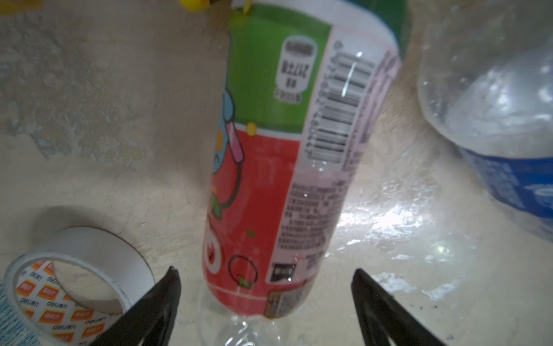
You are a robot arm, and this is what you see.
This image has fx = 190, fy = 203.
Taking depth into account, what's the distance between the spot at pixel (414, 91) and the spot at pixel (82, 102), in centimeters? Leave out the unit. 19.4
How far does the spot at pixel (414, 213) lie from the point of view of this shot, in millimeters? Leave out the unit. 129
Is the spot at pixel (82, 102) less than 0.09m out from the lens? no
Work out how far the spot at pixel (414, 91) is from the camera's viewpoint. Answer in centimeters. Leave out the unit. 10.8
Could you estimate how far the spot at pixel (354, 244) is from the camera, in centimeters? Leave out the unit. 13.9
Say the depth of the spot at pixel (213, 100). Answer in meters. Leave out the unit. 0.113
